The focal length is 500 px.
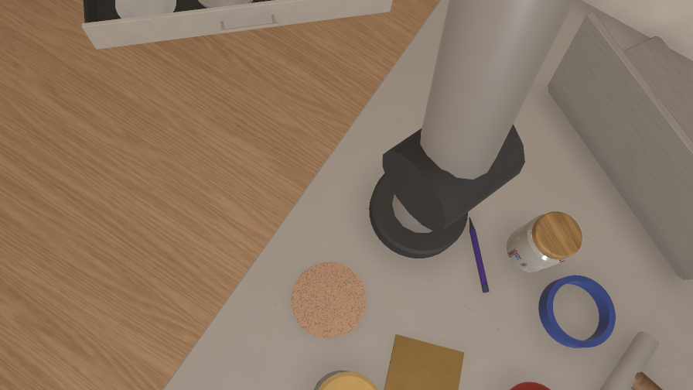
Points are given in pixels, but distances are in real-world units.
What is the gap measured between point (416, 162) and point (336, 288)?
9.80 inches

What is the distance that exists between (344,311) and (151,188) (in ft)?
3.02

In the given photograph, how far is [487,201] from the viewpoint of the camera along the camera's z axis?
71.4 centimetres

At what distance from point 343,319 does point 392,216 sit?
0.15 meters

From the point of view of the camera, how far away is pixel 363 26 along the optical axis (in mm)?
1603

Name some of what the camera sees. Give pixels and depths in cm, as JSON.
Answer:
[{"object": "jar", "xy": [544, 241], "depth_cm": 60.1}, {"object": "laptop", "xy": [636, 129], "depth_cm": 60.4}, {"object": "pen", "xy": [478, 258], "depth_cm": 67.7}]

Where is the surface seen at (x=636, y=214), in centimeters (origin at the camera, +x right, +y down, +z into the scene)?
(41.9, 2.9, 72.1)

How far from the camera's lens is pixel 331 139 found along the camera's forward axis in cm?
146.6

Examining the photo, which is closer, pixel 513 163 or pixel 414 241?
pixel 513 163

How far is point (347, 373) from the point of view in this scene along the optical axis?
1.713 feet

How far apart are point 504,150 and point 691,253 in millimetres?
338

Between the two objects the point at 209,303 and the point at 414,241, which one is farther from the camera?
the point at 209,303

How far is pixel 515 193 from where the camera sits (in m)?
0.72

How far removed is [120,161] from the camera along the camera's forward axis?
1392mm

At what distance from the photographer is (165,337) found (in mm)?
1254

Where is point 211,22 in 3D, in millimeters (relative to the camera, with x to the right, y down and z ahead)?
(-366, -467, 1353)

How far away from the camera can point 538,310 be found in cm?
66.9

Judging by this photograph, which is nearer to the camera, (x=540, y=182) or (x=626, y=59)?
(x=626, y=59)
